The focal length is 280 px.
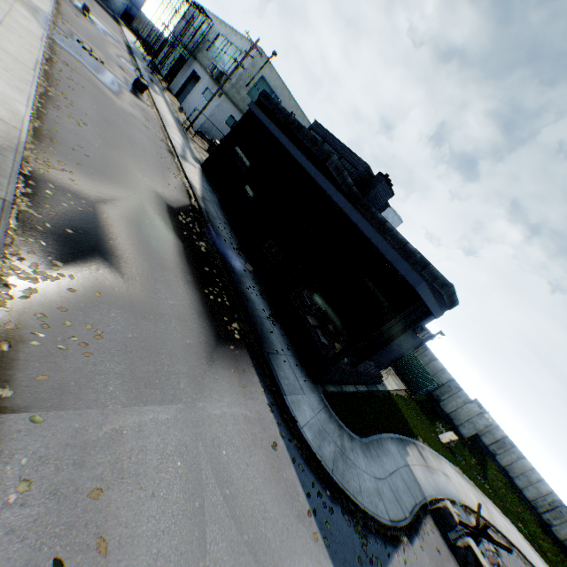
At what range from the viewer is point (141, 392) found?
604 cm

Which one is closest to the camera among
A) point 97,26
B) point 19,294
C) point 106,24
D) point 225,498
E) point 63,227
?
point 19,294

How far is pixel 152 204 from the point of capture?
1222 centimetres

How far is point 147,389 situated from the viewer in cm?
620

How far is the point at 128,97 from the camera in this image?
2019cm

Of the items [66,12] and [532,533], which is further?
[532,533]

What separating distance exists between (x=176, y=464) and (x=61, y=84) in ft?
56.0

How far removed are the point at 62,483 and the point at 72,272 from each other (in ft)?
14.7

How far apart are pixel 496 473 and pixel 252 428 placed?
1464 inches

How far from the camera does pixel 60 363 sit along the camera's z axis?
521 centimetres

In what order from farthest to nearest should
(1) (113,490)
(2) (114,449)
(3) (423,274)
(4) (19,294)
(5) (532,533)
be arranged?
1. (5) (532,533)
2. (3) (423,274)
3. (4) (19,294)
4. (2) (114,449)
5. (1) (113,490)

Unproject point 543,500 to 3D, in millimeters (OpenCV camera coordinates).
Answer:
(29264, 24478, 31906)

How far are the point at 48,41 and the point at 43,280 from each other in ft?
59.1

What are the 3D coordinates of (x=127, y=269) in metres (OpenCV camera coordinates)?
(-4.55, -0.40, 8.24)

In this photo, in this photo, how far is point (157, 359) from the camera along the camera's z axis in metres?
6.94

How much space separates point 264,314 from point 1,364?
912 centimetres

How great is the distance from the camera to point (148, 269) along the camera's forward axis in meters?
8.99

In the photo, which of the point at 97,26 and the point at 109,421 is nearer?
the point at 109,421

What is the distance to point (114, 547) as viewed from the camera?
4129 mm

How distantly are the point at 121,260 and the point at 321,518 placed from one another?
9.04 metres

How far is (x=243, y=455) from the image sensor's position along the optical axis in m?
6.98

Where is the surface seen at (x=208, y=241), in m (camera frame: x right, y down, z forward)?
(-3.73, -2.10, 14.12)

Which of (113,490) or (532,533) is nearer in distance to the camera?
(113,490)
